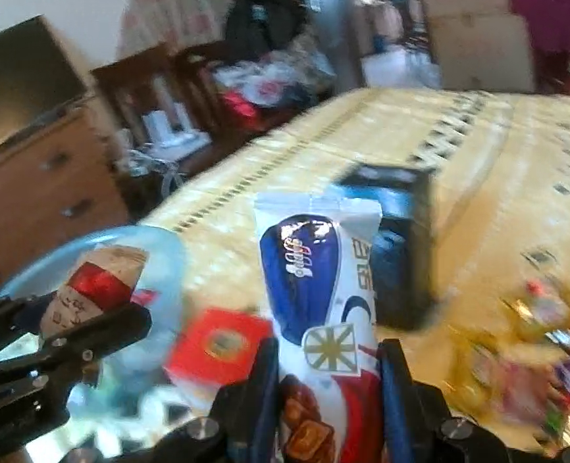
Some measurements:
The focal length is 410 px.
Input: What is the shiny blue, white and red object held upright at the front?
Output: A snack packet
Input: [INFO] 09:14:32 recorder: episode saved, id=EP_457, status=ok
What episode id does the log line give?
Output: The log line gives the episode id EP_457.
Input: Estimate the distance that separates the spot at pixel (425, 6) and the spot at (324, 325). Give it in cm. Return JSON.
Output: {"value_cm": 180.3}
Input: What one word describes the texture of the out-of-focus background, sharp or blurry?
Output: Blurry
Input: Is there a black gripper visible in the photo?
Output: Yes, parts of a black gripper are visible near the bottom and left edges.
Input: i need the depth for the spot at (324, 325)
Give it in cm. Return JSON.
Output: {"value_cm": 11.1}
